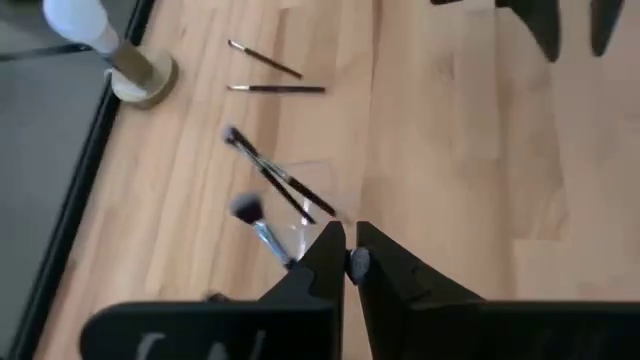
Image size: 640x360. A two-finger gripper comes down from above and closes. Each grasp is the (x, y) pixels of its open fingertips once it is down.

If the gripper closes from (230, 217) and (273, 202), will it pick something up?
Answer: Yes

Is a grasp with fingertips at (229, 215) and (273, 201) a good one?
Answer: Yes

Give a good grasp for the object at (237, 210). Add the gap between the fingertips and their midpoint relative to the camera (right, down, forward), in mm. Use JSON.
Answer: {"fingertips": [[225, 222], [281, 202]], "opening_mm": 71, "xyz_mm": [-78, 34, 362]}

